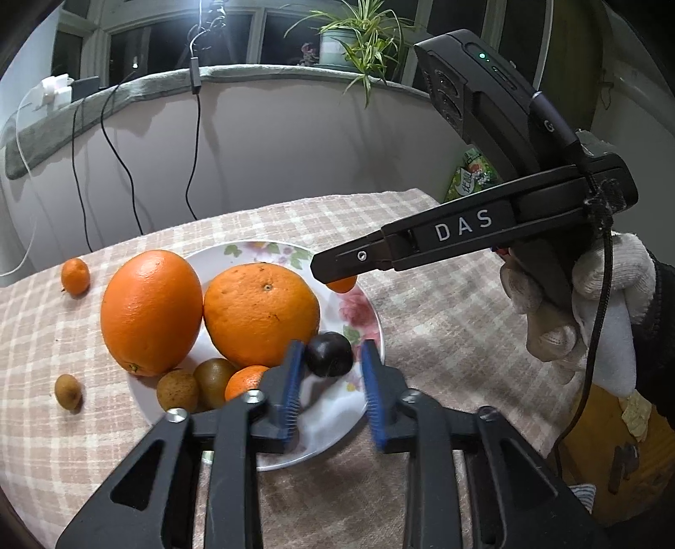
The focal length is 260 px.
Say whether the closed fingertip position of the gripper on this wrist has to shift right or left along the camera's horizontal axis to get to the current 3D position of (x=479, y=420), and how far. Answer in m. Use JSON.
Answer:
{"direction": "right", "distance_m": 0.047}

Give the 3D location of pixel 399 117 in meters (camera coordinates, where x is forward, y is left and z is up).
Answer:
(0.507, -0.158, 0.382)

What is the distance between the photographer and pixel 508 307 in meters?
0.25

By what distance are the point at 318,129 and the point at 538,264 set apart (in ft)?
1.56

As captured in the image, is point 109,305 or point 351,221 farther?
point 351,221

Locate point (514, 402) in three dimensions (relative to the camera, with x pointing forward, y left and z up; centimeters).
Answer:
(16.6, -15.9, -10.6)

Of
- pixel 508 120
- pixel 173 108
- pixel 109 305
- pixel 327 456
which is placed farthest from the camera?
pixel 173 108

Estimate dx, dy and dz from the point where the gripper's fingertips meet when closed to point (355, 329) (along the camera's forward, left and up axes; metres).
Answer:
(0.048, -0.017, 0.000)

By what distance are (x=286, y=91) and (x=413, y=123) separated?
332mm

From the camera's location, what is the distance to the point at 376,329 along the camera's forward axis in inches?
6.75

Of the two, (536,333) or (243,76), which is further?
(243,76)

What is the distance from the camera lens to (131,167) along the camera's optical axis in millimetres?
316

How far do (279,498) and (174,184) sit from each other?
0.48 m

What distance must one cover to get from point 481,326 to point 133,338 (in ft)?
0.91

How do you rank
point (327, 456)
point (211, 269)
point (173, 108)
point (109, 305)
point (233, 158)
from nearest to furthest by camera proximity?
point (109, 305) < point (327, 456) < point (211, 269) < point (173, 108) < point (233, 158)

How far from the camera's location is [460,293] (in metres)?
0.26

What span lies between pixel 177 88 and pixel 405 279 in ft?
1.44

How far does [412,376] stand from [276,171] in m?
0.45

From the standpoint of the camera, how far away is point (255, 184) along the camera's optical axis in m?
0.48

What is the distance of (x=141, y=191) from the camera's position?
0.36 m

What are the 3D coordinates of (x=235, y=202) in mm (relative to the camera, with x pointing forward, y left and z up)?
(482, 196, 156)

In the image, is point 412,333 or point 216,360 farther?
point 412,333

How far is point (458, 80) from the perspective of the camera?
0.251ft

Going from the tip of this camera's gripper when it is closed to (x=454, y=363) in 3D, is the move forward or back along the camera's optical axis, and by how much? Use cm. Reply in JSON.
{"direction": "forward", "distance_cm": 6.1}

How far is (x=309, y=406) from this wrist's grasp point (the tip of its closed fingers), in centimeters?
4.5

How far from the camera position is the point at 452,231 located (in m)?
0.08

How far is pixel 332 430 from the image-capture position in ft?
0.40
